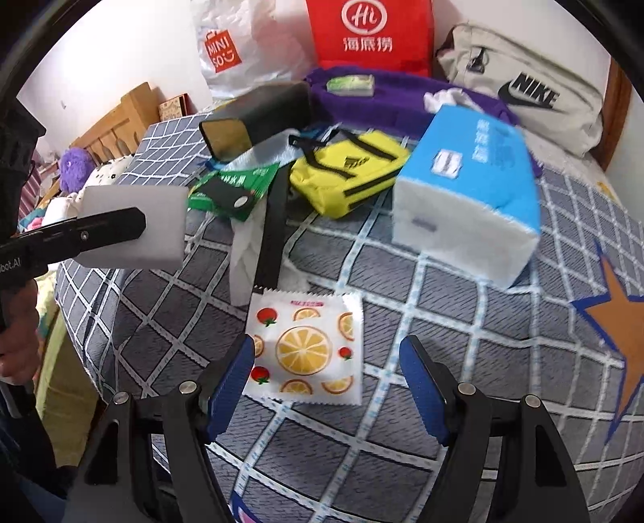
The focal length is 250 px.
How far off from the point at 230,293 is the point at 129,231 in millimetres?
79

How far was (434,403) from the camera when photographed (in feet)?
0.23

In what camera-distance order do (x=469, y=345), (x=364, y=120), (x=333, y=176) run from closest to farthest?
(x=469, y=345)
(x=333, y=176)
(x=364, y=120)

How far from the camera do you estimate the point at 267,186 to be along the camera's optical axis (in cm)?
17.1

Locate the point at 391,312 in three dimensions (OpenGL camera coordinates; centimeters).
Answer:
(3.7, -2.2, -13.7)

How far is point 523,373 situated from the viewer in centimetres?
9.6

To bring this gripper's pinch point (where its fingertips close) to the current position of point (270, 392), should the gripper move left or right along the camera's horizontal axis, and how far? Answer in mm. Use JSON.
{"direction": "left", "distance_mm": 31}

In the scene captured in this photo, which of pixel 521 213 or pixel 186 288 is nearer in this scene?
pixel 521 213

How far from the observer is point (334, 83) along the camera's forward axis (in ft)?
1.03

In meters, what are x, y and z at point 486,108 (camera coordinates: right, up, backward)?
(0.252, 0.263, -0.265)

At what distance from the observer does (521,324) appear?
11.5 cm

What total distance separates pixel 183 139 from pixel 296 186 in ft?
1.07

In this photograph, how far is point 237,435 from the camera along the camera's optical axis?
106mm

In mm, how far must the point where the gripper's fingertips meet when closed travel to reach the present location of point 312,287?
37

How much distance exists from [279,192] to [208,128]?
0.15 meters

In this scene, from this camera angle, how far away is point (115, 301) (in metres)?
0.16

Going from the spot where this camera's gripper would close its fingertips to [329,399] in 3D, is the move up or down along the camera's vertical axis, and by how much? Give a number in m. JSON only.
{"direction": "down", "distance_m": 0.028}

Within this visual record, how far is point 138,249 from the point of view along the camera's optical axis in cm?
11.5

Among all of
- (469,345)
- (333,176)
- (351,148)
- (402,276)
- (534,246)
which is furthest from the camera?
(351,148)

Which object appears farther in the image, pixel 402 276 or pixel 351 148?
pixel 351 148

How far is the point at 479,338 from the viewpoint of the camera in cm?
11.9

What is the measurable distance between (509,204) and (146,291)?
0.26 meters

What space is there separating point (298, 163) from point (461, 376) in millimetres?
189

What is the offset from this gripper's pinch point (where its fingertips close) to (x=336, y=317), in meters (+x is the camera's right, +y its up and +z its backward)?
(0.004, 0.012, -0.008)

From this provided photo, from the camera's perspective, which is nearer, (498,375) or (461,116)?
(498,375)

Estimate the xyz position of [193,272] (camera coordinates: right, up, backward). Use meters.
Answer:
(-0.102, 0.001, -0.170)

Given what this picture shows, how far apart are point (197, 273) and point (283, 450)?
0.448 ft
